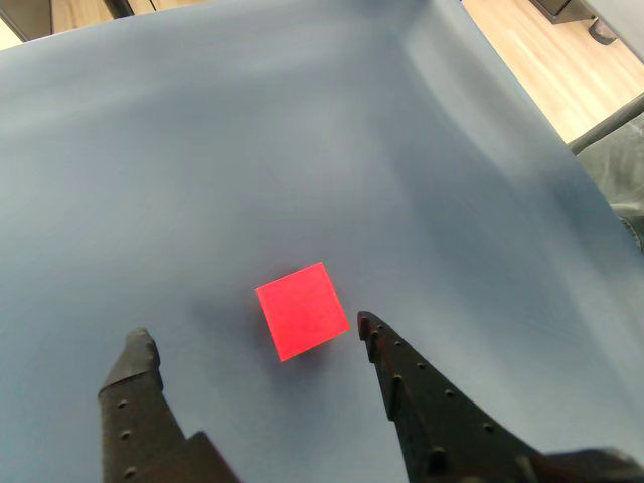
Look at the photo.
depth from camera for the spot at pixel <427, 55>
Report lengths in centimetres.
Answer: 24.8
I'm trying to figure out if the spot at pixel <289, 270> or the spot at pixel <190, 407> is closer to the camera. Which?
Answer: spot at pixel <190, 407>
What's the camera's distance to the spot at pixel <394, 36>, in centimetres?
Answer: 25.1
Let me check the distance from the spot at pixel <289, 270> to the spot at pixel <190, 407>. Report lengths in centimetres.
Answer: 8.2
